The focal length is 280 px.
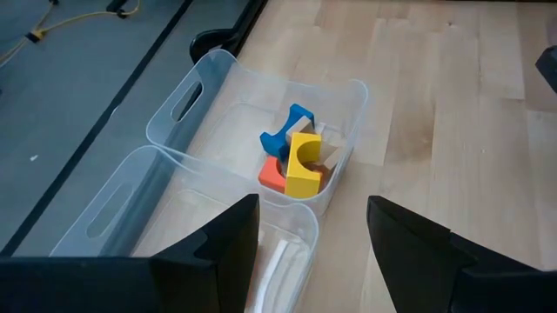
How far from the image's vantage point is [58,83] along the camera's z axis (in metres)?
1.83

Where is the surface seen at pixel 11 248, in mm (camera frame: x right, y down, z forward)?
(-1239, 409, 1284)

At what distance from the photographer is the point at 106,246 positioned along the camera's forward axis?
0.27 meters

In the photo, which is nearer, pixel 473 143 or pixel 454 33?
pixel 473 143

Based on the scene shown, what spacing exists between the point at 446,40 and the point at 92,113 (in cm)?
184.9

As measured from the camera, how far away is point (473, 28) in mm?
397

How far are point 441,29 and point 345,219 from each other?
0.32 metres

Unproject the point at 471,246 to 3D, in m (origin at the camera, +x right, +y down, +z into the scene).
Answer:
(0.044, 0.020, 0.065)

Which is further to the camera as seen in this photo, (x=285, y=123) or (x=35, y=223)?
(x=35, y=223)

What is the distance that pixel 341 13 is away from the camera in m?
0.46

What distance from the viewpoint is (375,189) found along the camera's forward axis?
299 millimetres

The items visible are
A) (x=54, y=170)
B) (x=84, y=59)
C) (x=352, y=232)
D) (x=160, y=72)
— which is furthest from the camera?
(x=84, y=59)

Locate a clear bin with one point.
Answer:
[210,73]

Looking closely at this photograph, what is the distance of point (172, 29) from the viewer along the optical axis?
1.95 meters

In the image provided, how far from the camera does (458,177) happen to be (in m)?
0.29

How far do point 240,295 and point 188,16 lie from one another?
229.5 centimetres

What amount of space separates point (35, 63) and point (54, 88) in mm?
380

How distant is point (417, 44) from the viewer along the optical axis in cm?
39.8
